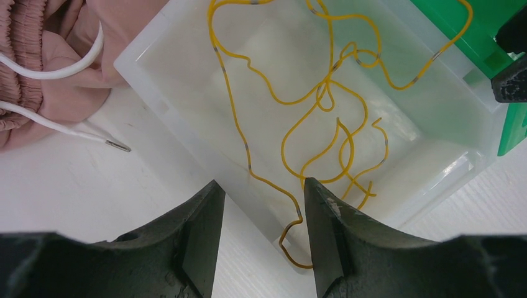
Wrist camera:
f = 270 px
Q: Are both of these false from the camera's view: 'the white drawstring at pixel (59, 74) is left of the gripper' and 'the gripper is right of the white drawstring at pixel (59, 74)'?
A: No
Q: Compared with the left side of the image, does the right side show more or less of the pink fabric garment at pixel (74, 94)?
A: Less
